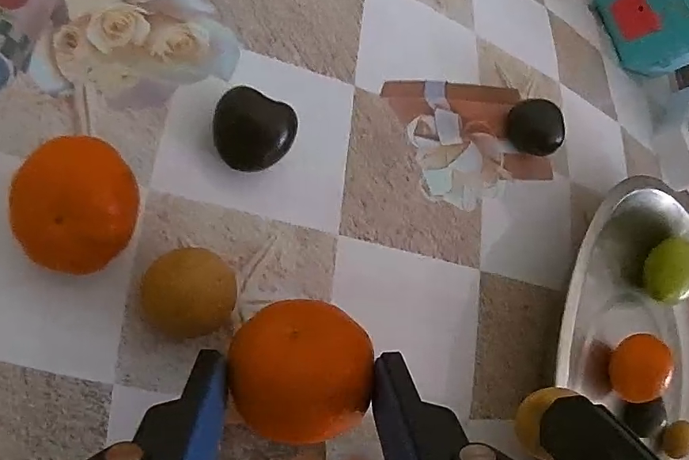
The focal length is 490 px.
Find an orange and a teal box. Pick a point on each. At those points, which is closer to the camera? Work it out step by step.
Orange: pixel (300, 358), depth ≈ 11.5 cm
Teal box: pixel (658, 11), depth ≈ 24.8 cm
Comparison: 11.5 < 24.8
Closer: orange
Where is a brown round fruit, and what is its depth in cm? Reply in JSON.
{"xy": [189, 291], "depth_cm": 12.7}
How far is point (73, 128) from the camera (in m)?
0.14
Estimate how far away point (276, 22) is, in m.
0.18
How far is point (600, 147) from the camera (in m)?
0.25
